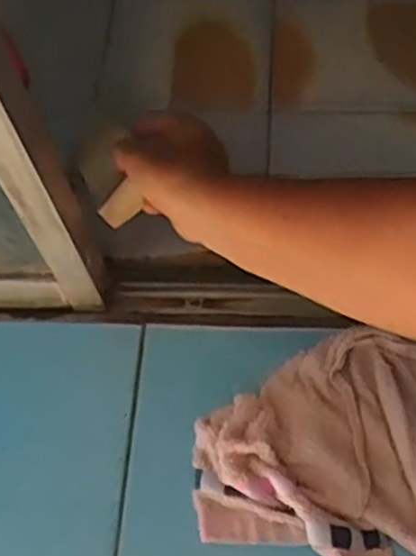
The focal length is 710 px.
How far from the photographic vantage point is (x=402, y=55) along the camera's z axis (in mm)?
851

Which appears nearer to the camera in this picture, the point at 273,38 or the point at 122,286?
the point at 122,286

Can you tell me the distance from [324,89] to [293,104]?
0.130 ft

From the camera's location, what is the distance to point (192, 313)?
0.71 m

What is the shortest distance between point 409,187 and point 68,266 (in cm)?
32.4

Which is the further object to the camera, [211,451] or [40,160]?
[211,451]

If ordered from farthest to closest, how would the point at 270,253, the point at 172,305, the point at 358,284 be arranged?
1. the point at 172,305
2. the point at 270,253
3. the point at 358,284

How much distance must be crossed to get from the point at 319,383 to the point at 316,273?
0.15 m

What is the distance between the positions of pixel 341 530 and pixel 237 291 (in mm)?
266

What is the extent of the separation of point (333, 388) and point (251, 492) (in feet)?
0.38

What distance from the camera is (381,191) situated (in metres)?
0.46

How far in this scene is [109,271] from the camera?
73.4 centimetres

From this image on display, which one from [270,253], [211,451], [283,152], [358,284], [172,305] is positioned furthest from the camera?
[283,152]

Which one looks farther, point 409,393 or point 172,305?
point 172,305

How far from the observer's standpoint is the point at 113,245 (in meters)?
0.74

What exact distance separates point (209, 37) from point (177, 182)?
1.168 feet

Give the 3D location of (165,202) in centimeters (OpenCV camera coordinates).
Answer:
(-3.4, -6.1, 60.3)

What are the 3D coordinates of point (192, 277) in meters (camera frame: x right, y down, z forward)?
(-0.014, 0.000, 0.734)

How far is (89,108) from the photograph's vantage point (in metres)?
0.84

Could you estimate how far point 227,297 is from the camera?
2.371ft

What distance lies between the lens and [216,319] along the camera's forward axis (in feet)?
2.30

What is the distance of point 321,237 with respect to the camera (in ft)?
1.58

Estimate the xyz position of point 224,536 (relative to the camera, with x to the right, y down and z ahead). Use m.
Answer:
(0.014, 0.211, 0.572)
